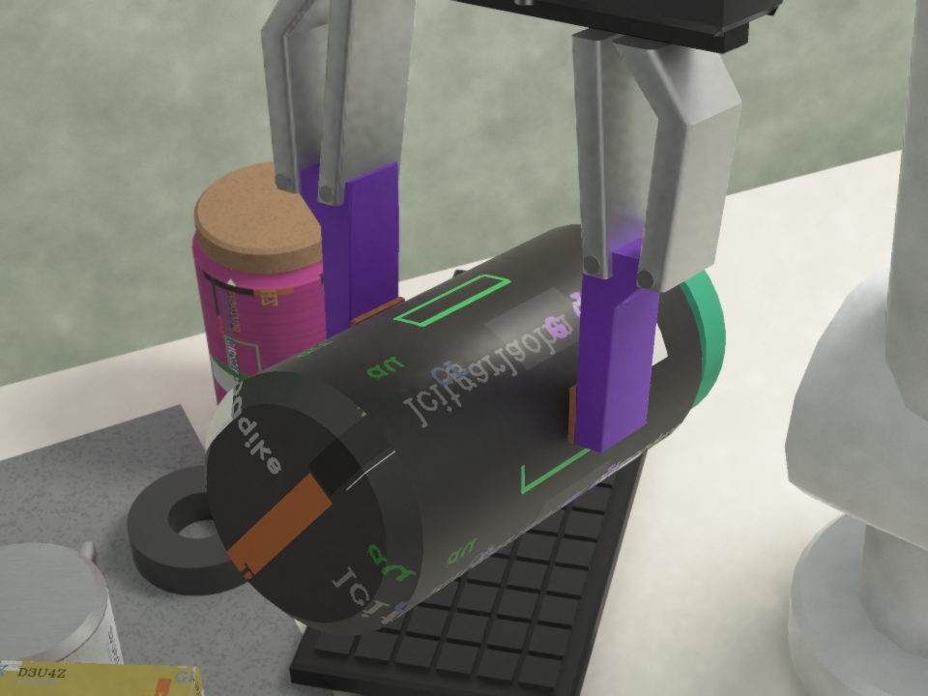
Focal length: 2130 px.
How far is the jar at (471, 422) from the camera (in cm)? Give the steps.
True span ≈ 6.5 cm
Endpoints: (410, 299), (526, 531)
Apparent span = √((526 − 410)² + (531 − 299)²) = 259 px
Depth = focal length × true span / apparent span = 2130 × 6.5 / 259 = 53.5 cm
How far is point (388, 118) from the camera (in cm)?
55.4
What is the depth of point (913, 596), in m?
0.903
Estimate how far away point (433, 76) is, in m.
1.468
